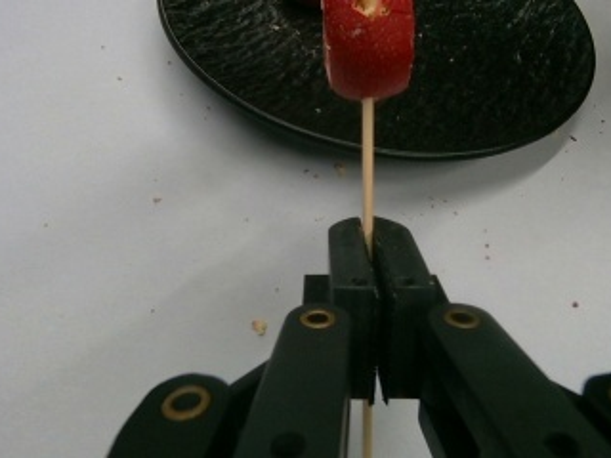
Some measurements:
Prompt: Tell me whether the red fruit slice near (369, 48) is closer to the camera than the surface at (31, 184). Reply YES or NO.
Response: YES.

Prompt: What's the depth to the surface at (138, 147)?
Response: Approx. 0.168 m.

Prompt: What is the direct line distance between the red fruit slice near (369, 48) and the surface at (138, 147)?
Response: Approx. 0.116 m.

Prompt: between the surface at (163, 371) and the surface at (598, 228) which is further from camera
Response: The surface at (598, 228).

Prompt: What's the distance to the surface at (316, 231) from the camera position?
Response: Approx. 0.154 m.

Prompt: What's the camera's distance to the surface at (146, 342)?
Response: Approx. 0.129 m.

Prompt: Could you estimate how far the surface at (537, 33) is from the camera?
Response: Approx. 0.204 m.

